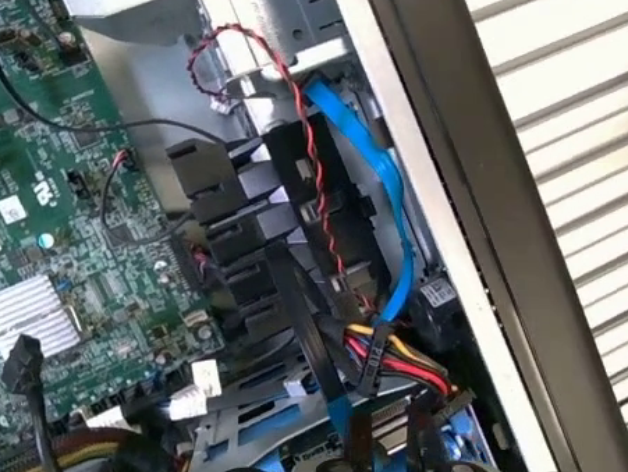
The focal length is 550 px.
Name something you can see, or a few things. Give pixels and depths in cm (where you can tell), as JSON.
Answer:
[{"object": "case wall", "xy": [461, 145], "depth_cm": 19.6}, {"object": "blue cable", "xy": [372, 159]}, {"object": "disk", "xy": [391, 455]}]

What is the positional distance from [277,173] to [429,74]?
0.090m

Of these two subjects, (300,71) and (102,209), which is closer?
(300,71)

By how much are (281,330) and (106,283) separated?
4.92 inches

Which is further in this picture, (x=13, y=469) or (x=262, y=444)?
(x=13, y=469)

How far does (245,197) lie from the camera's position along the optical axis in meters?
0.262

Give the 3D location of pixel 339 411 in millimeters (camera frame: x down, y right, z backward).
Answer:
(57, 8, -174)

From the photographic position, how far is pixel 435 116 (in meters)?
0.196

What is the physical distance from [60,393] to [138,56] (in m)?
0.206

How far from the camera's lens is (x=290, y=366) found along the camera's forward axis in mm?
277

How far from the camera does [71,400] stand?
32.5 cm

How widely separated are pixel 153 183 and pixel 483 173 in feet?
0.697

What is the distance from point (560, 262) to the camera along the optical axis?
203mm

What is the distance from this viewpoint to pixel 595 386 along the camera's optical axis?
0.665ft

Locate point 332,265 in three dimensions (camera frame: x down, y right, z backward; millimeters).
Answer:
(14, 9, -258)

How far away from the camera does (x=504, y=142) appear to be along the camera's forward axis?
19.8 centimetres

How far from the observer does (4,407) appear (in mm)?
320

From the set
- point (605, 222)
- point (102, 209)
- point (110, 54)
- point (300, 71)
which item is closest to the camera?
point (300, 71)
